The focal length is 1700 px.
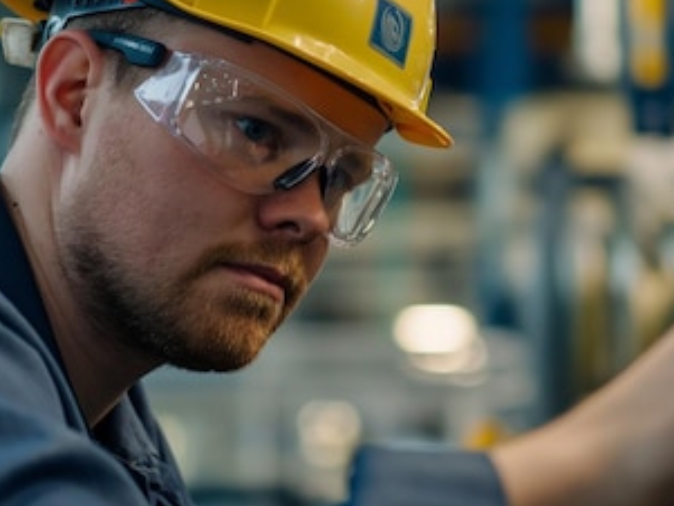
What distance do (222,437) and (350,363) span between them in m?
0.88

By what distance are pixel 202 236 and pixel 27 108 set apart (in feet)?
1.22

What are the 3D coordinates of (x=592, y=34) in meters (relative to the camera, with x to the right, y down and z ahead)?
(0.84, -0.72, 5.61)

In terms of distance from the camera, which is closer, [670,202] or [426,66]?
[426,66]

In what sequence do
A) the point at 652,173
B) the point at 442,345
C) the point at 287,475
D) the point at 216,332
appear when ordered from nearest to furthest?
the point at 216,332, the point at 652,173, the point at 287,475, the point at 442,345

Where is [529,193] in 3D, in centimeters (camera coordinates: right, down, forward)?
(92, -28, 809)

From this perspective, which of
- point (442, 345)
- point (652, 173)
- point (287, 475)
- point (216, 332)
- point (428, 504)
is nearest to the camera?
point (428, 504)

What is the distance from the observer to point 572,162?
19.6 feet

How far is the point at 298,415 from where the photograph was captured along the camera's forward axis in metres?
11.1

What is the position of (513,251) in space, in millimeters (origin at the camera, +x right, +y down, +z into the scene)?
(792, -5, 7606)

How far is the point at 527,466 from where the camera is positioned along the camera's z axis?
43.4 inches

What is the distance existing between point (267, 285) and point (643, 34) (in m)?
3.17

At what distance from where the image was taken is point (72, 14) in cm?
188

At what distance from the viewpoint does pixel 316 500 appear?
692cm

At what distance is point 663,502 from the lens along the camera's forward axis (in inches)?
43.1

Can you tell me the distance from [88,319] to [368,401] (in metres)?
8.11

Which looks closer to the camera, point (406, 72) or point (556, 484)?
point (556, 484)

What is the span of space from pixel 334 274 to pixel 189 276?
9362 millimetres

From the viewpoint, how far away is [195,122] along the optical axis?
65.9 inches

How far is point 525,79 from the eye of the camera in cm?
934

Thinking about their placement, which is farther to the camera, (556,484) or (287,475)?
(287,475)

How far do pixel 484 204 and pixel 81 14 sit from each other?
7432 millimetres

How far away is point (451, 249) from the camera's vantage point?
36.8 ft
